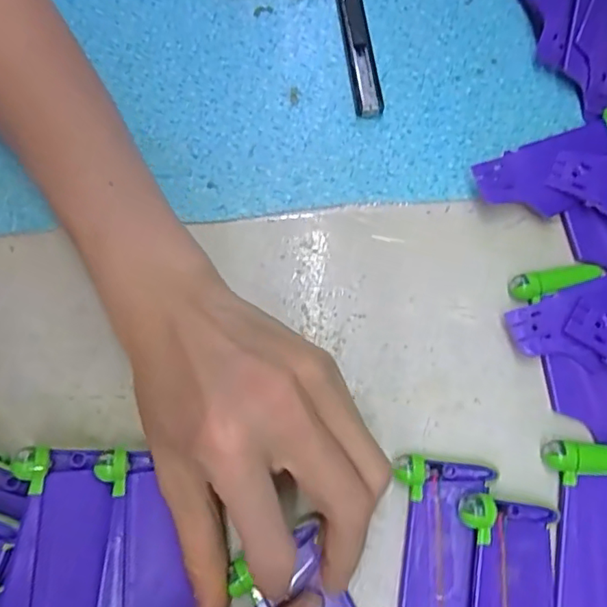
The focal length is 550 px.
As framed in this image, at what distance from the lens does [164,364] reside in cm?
21.9

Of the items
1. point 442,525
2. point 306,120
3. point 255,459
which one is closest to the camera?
point 255,459

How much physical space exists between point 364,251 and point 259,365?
99mm

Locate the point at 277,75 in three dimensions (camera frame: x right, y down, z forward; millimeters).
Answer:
(-14, -131, 303)

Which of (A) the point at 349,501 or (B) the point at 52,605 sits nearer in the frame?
(A) the point at 349,501

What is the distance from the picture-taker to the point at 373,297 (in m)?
0.27

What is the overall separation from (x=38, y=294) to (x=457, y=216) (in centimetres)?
21.3

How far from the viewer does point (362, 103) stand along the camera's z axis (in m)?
0.29

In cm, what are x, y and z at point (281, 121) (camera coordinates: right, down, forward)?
(-1.2, -10.1, 29.6)

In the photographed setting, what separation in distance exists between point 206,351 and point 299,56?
0.620ft

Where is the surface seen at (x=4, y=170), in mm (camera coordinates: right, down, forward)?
(-156, -70, 289)

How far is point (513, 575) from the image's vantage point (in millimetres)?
232

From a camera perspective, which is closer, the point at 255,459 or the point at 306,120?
the point at 255,459

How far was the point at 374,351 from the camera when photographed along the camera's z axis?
10.38 inches

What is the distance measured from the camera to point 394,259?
275mm

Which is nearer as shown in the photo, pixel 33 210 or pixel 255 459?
pixel 255 459

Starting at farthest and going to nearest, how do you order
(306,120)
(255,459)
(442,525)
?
(306,120), (442,525), (255,459)

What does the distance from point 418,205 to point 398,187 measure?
15mm

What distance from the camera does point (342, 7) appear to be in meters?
0.31

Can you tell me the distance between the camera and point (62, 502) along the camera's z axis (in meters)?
0.24

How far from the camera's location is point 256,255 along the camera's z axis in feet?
0.91

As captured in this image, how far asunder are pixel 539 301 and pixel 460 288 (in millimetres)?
37

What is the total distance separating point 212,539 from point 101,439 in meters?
0.07
